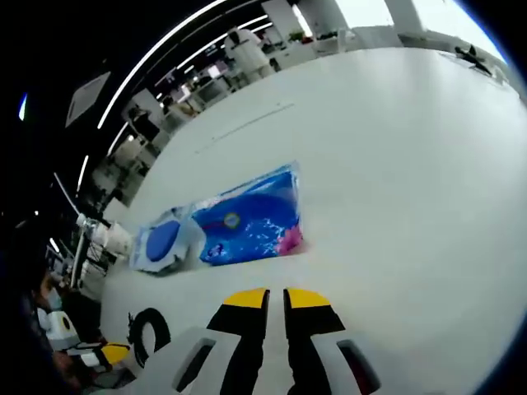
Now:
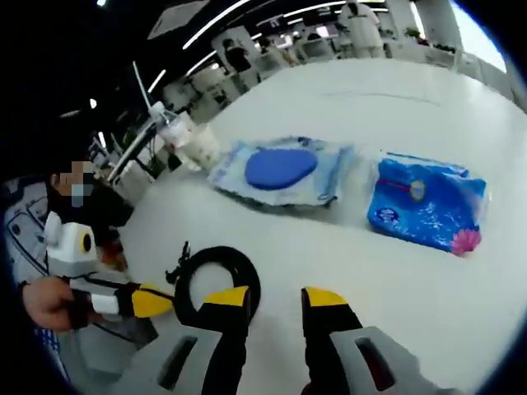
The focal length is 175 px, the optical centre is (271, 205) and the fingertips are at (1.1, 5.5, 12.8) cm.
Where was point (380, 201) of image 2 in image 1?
[212, 241]
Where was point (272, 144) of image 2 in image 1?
[158, 221]
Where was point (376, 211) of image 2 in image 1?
[208, 251]
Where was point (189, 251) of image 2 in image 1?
[132, 318]
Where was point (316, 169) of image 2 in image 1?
[178, 232]
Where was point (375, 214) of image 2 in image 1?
[206, 253]
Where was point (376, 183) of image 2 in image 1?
[203, 229]
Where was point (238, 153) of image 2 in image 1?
[141, 237]
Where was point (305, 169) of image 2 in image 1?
[170, 237]
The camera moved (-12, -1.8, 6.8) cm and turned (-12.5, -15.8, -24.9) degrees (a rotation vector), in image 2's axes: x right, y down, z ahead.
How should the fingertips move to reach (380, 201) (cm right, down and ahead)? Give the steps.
Same point in image 1: (212, 241)
Lens distortion: too large to triangulate
Depth ≈ 14.0 cm
Right of the camera ≈ 10.1 cm
Down from the camera ≈ -0.4 cm
Offset = (right, down, depth) − fingertips = (10.1, -0.4, 14.0) − (1.1, 5.5, 12.8) = (9.0, -5.9, 1.2) cm
Between the fingers? no
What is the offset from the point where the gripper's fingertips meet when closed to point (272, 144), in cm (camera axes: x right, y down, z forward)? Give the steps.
Same point in image 1: (158, 221)
Lens distortion: too large to triangulate
Depth ≈ 26.8 cm
Right of the camera ≈ 0.1 cm
Down from the camera ≈ -9.8 cm
Offset = (right, down, depth) − fingertips = (0.1, -9.8, 26.8) − (1.1, 5.5, 12.8) = (-1.0, -15.3, 14.0) cm
Between the fingers? no
